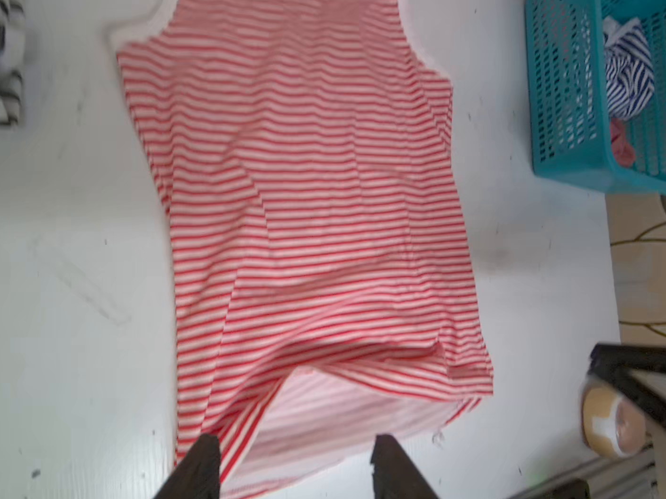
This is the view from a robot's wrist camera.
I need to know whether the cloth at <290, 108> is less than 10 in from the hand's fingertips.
No.

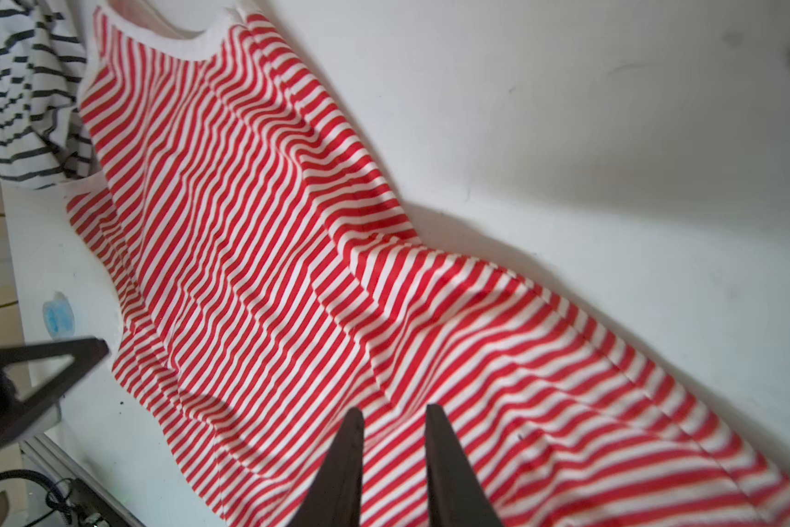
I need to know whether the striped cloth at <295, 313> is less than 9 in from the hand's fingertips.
Yes.

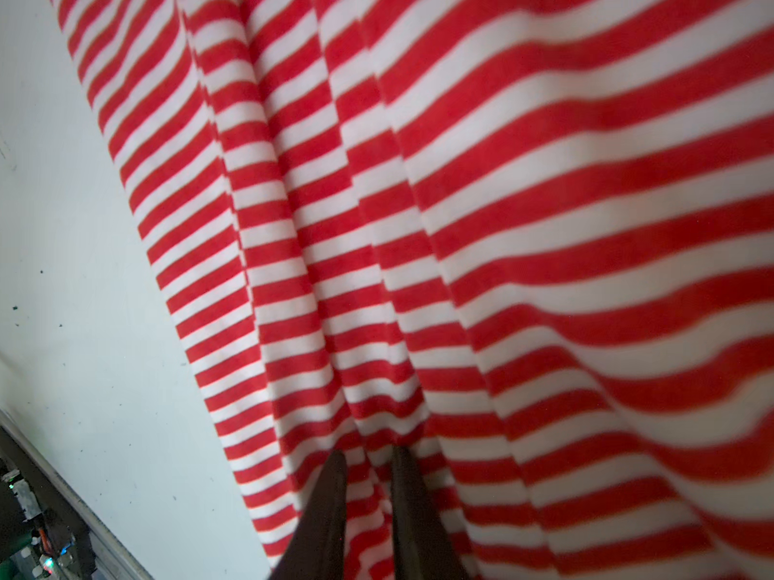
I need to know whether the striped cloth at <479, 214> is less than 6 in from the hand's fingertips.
Yes.

